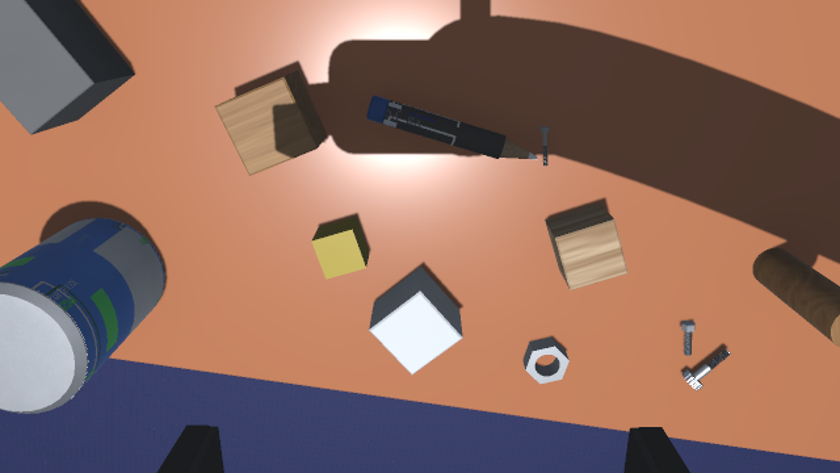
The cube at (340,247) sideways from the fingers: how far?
5.0 cm to the left to line up with the cube at (340,247).
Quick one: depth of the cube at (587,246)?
It's 37.5 cm away.
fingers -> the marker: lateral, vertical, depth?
1.2 cm to the right, 2.9 cm up and 24.9 cm forward, relative to the hand.
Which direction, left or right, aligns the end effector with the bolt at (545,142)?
Confirmed: right.
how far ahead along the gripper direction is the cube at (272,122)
The cube at (272,122) is 22.3 cm ahead.
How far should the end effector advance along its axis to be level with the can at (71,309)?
16.2 cm.
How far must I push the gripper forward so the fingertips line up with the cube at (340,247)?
23.7 cm more.
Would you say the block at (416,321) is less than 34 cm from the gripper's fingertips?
yes
